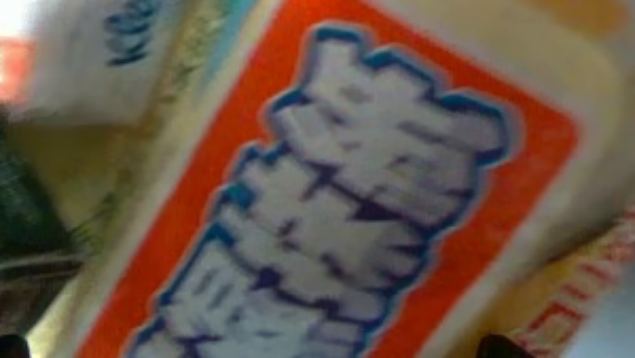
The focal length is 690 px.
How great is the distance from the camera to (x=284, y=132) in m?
0.079

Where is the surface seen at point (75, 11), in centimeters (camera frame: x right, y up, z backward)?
(-3.0, 2.0, -8.1)

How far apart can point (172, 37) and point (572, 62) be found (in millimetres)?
47

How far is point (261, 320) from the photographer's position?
0.085m

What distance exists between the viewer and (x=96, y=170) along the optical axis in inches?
3.61

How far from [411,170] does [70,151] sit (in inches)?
1.79

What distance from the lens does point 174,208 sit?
0.085 m

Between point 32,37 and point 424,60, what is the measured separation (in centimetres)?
4.7

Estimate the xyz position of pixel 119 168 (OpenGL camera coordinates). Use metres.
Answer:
(-0.027, 0.001, -0.091)

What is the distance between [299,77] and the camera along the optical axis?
7.8 centimetres

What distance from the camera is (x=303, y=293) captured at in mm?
83

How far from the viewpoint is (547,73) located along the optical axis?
7.6cm

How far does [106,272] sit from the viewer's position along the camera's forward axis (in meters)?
0.089

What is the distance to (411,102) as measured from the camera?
0.077m

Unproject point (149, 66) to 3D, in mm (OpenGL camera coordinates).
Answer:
(-22, 14, -86)
